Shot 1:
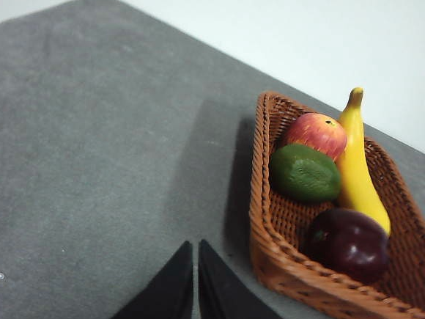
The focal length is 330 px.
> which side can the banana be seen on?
Right.
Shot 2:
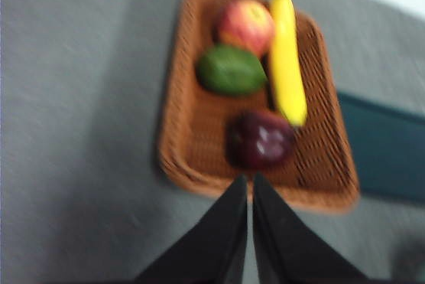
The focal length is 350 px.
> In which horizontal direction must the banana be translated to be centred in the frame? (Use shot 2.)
Left.
